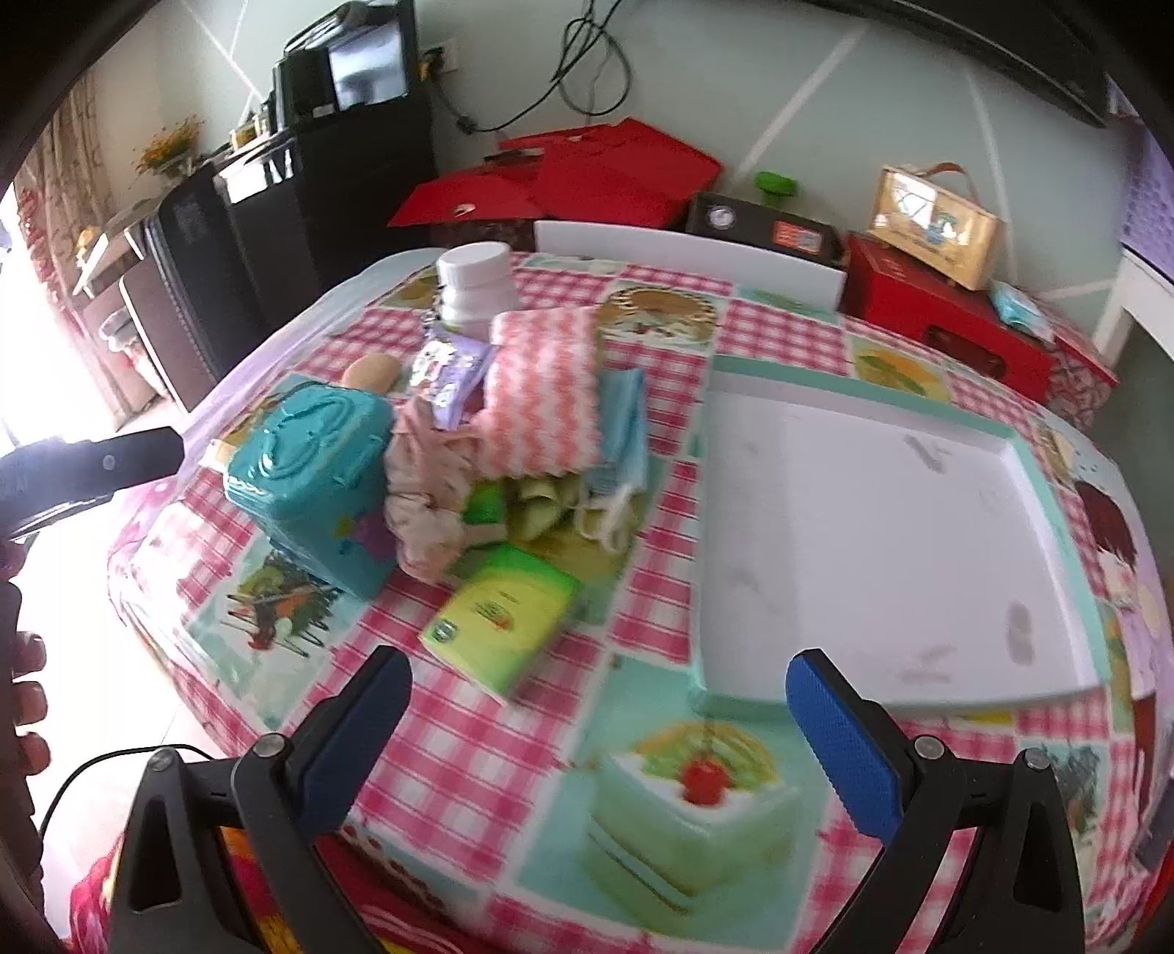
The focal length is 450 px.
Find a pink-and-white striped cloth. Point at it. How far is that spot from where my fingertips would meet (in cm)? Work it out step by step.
Where the fingertips would meet: pixel (598, 641), depth ≈ 12.9 cm
Pink-and-white striped cloth: pixel (547, 390), depth ≈ 22.5 cm
Ahead = object depth − fingertip depth = 22.5 − 12.9 = 9.6 cm
Right of the fingertips ≈ -2.5 cm
Down from the fingertips ≈ -10.2 cm
Distance = √(ahead² + right² + down²) = √(9.6² + (-2.5)² + (-10.2)²) = 14.2 cm
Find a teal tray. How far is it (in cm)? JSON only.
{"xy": [881, 514], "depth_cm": 23.9}
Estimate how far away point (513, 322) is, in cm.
25.7
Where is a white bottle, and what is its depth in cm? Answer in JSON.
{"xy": [478, 283], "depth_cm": 26.3}
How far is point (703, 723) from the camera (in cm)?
17.7
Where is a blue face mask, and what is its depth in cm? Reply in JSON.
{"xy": [624, 434], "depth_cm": 24.8}
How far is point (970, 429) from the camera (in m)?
0.273
